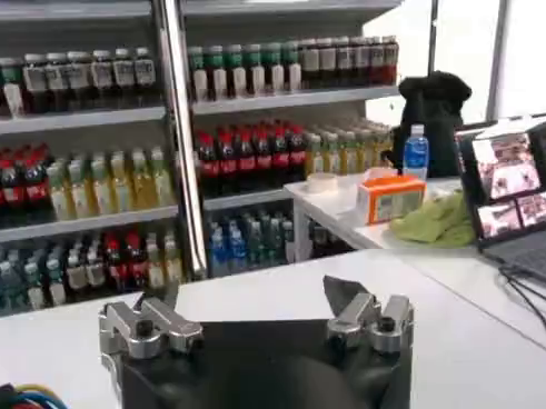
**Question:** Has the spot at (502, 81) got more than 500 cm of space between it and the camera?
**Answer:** No.

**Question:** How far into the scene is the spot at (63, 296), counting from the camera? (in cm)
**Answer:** That's 127.5 cm.

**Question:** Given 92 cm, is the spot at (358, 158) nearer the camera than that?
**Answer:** No.

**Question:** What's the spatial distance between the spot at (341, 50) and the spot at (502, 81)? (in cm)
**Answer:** It comes to 174.6 cm.

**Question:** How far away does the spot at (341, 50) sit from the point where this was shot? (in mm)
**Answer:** About 1460 mm from the camera.

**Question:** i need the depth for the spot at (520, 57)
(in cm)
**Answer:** Roughly 249.9 cm.

